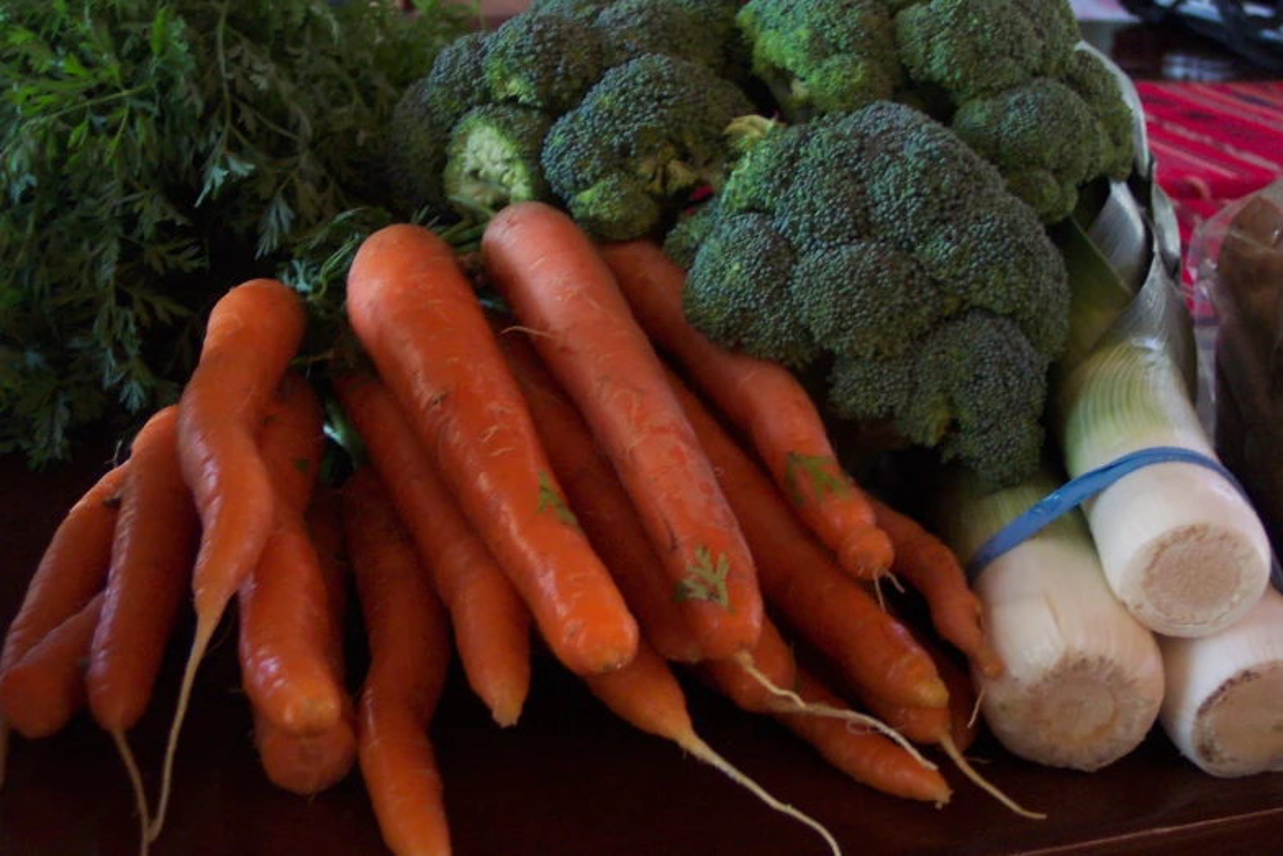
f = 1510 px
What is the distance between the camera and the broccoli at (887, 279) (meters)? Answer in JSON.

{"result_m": 0.418}

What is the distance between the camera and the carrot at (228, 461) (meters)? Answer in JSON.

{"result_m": 0.396}

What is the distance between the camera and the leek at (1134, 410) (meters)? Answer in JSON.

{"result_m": 0.421}

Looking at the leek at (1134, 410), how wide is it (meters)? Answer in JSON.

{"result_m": 0.038}

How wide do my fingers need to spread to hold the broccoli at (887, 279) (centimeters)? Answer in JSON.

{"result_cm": 10.7}

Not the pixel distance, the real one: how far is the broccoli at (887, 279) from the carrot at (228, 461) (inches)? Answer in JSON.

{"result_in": 7.3}

